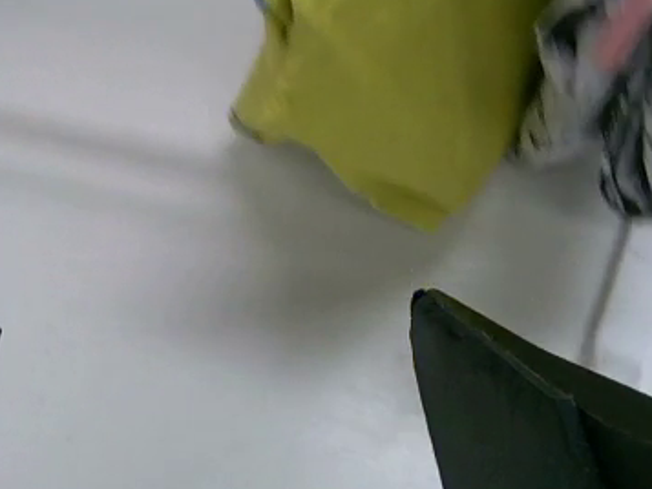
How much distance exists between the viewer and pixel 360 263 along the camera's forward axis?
20.50 inches

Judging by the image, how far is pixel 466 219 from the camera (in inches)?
21.10

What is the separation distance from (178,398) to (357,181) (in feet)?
0.64

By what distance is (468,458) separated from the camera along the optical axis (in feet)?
0.40

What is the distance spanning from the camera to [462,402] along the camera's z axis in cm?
12.2

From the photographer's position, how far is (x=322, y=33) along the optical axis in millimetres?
304

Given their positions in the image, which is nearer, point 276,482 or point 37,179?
point 276,482

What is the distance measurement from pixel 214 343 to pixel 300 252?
0.09 m

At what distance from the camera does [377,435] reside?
0.46m

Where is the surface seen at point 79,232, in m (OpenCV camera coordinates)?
(-0.189, -0.009, 0.536)

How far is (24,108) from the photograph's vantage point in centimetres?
59.8

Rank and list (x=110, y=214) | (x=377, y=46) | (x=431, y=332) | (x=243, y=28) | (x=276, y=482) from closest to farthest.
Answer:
(x=431, y=332)
(x=377, y=46)
(x=276, y=482)
(x=110, y=214)
(x=243, y=28)

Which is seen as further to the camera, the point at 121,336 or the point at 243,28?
the point at 243,28

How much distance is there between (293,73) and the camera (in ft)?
1.04

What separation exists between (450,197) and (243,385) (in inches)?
7.12

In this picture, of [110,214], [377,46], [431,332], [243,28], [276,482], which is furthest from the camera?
[243,28]

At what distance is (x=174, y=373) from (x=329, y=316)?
0.11m

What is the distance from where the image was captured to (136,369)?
1.588 ft

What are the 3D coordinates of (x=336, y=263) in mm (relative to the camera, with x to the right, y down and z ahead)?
(6, 13, 521)

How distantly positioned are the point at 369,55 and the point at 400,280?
0.22 m

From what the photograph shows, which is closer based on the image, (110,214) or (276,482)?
(276,482)

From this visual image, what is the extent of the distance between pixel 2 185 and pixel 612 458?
0.57 metres

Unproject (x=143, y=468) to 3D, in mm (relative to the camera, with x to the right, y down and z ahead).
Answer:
(-116, 142, 453)
